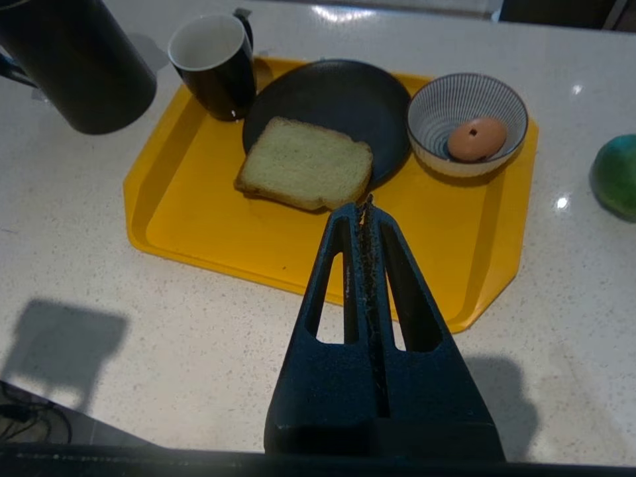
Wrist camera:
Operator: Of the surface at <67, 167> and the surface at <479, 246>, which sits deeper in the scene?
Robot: surface at <67, 167>
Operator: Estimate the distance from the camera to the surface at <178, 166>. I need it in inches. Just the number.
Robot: 21.1
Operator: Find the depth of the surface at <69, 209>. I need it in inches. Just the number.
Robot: 21.1
